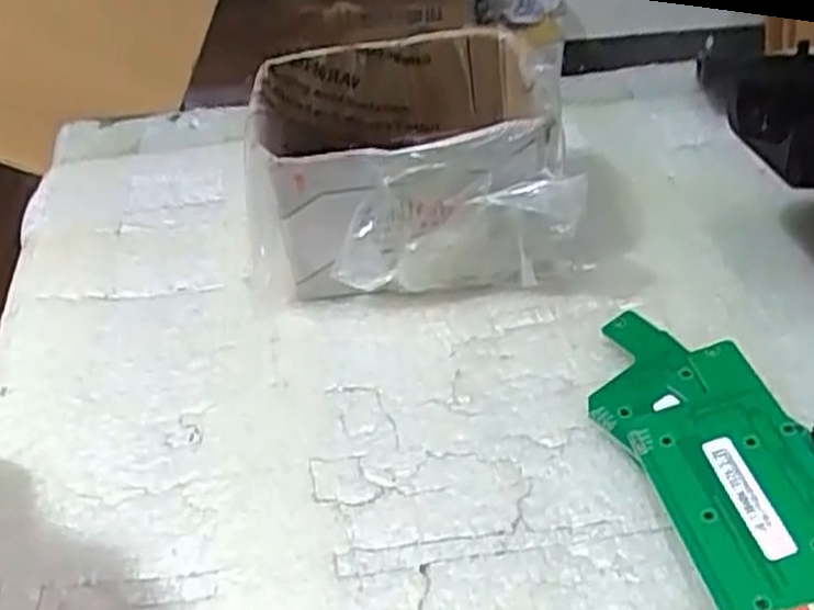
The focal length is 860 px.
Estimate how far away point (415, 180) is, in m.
0.373
